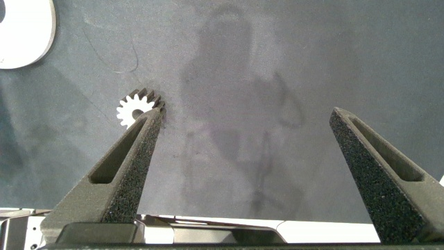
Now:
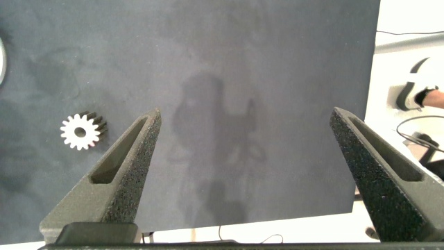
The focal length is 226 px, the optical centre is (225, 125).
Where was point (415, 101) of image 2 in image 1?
out of view
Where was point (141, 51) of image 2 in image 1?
[215, 19]
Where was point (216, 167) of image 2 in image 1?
[279, 163]
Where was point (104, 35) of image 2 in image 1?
out of view
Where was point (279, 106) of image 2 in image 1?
[370, 103]
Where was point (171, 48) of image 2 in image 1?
[253, 19]
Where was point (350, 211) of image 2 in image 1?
hidden
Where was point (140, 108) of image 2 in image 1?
[205, 90]
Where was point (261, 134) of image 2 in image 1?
hidden
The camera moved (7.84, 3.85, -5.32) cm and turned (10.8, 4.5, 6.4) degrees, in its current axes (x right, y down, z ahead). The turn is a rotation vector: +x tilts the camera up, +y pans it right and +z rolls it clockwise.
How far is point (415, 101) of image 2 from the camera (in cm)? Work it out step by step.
Same point in image 1: out of view, so can't triangulate
Depth by eye ≈ 113.9 cm
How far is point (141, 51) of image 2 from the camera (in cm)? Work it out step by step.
Same point in image 1: (215, 19)
Lens distortion: small
Corrected for the turn = (215, 19) rotated by (-10.8, -4.5, -6.4) degrees = (190, 69)
Shift in x = 190 − 141 = 49 px
Pixels from centre = 190 − 225 = -35 px
Depth = (focal length × move right − pixels from centre × move ahead) ÷ shift = (226 × 7.84 − (-35) × (-5.32)) ÷ 49 = (1771.84 − 186.2) ÷ 49 = 1585.64 ÷ 49 = 32.4 cm
